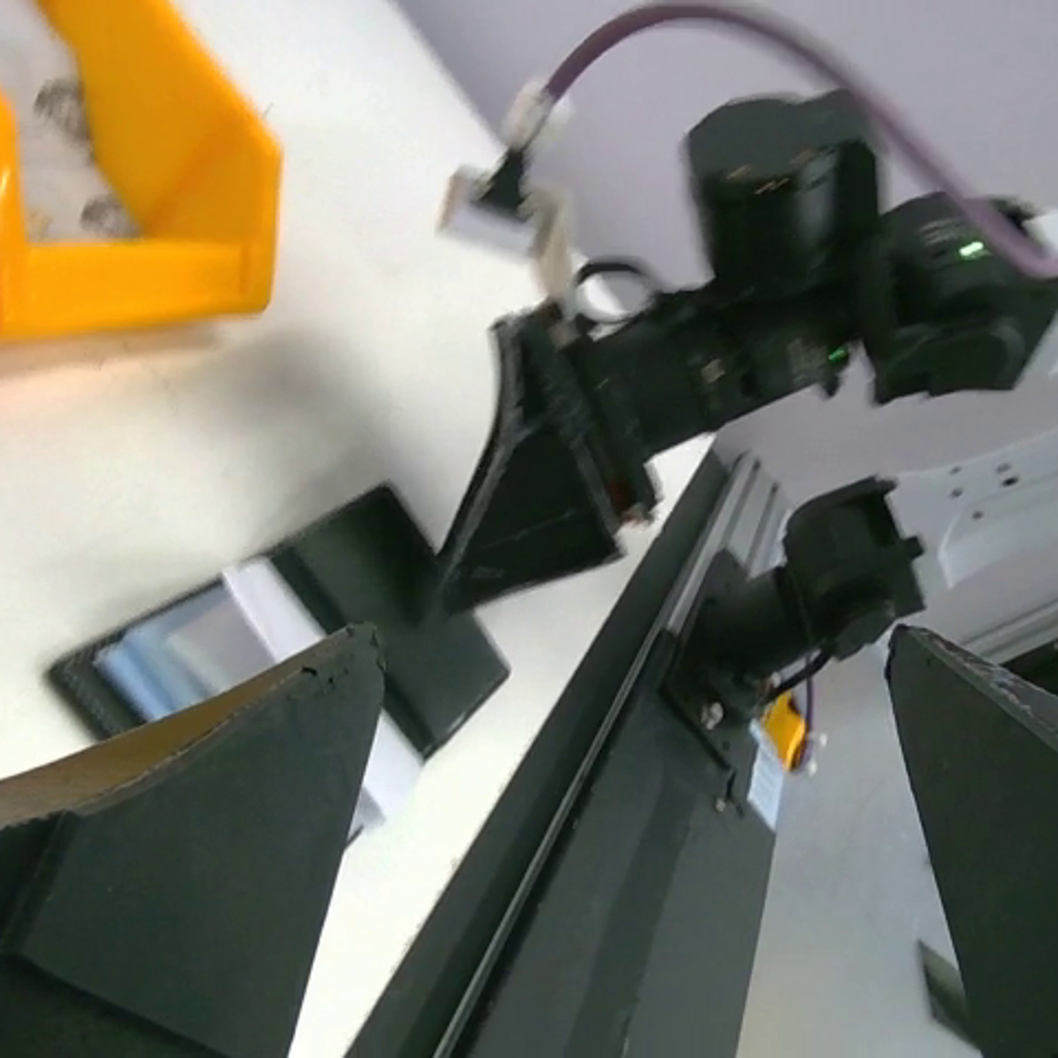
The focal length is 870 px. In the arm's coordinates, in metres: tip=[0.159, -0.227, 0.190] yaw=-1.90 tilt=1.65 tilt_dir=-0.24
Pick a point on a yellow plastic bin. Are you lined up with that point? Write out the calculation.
Yellow plastic bin: at (188, 155)
Going straight down, the gripper lands at: (111, 927)
Offset right in the picture ~ -0.109 m (measured in the arm's xy plane; from this camera angle, the point appears right of the landing spot)
Offset up in the picture ~ 0.258 m
Picture right, in the arm's axes = (cos(yaw), sin(yaw)) = (cos(-1.90), sin(-1.90)) = (-0.323, -0.946)
Picture up, in the arm's axes = (-sin(yaw), cos(yaw)) = (0.946, -0.323)
Move = offset right * picture right + offset up * picture up = -0.109 * (-0.323, -0.946) + 0.258 * (0.946, -0.323) = (0.279, 0.020) m
Target = tip + move = (0.159, -0.227) + (0.279, 0.020) = (0.438, -0.207) m
Length of the move = sqrt(0.279**2 + 0.020**2) = 0.280 m
Lined up (within 0.02 m)? 0.280 >= 0.02, so no
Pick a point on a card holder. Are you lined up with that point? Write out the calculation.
Card holder: at (360, 567)
Going straight down, the gripper lands at: (111, 927)
Offset right in the picture ~ 0.033 m
Offset up in the picture ~ 0.159 m
Picture right, in the arm's axes = (cos(yaw), sin(yaw)) = (cos(-1.90), sin(-1.90)) = (-0.323, -0.946)
Picture up, in the arm's axes = (-sin(yaw), cos(yaw)) = (0.946, -0.323)
Move = offset right * picture right + offset up * picture up = 0.033 * (-0.323, -0.946) + 0.159 * (0.946, -0.323) = (0.140, -0.083) m
Target = tip + move = (0.159, -0.227) + (0.140, -0.083) = (0.299, -0.310) m
Length of the move = sqrt(0.140**2 + (-0.083)**2) = 0.163 m
Lined up (within 0.02 m)? 0.163 >= 0.02, so no
